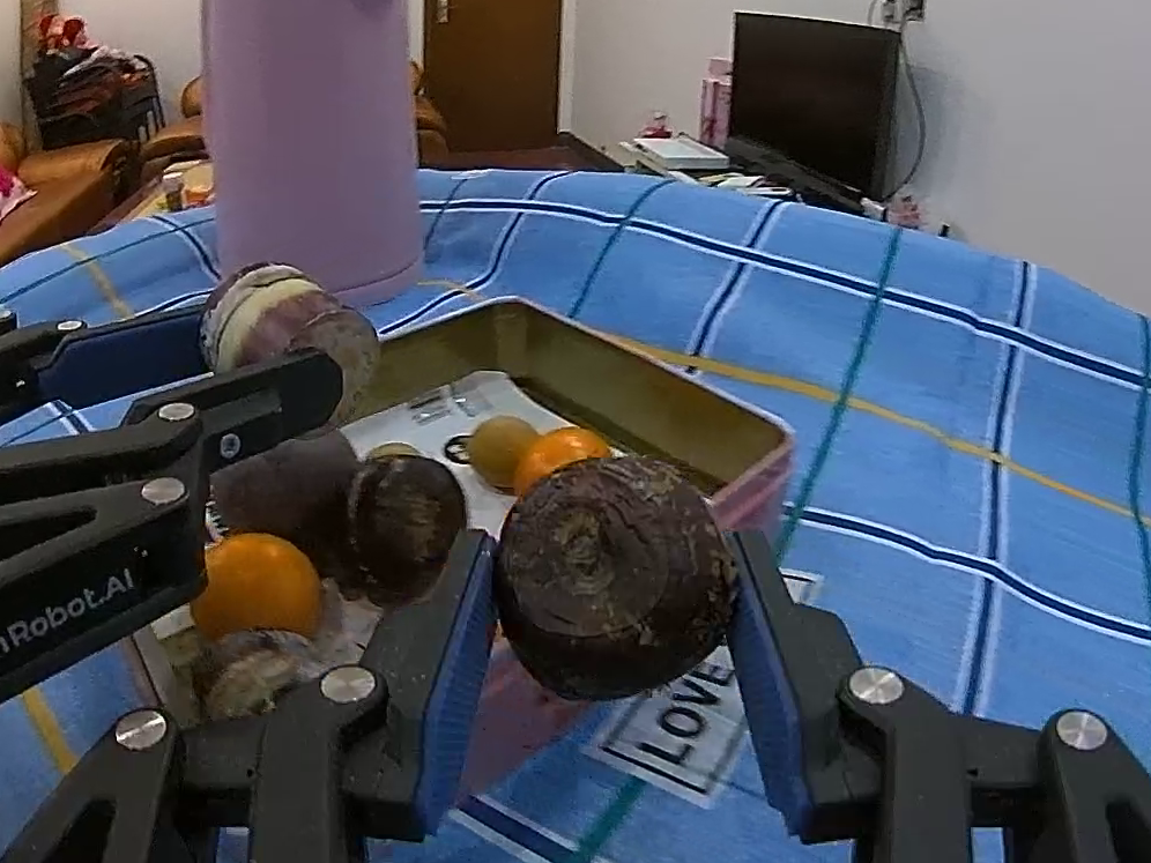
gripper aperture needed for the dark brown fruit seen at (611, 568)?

around 3.7 cm

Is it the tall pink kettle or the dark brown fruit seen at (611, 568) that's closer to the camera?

the dark brown fruit

